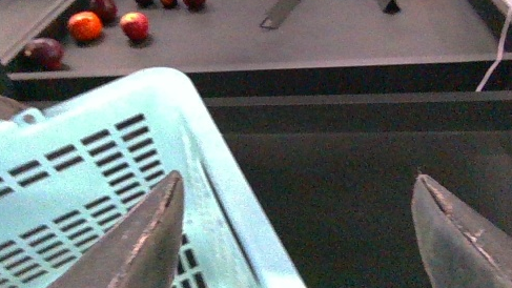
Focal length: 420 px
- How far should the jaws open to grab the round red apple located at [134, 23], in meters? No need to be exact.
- 0.07 meters wide.
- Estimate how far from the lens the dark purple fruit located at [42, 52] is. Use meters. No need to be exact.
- The camera is 1.00 meters from the dark purple fruit located at [42, 52].
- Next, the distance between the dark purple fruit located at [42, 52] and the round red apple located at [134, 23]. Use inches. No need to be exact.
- roughly 9 inches
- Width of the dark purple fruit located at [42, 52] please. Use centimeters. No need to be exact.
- Looks like 8 centimeters.
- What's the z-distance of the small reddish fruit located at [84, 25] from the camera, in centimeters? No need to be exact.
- Looks like 112 centimeters.
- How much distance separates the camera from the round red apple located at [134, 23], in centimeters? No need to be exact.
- Maybe 109 centimeters.
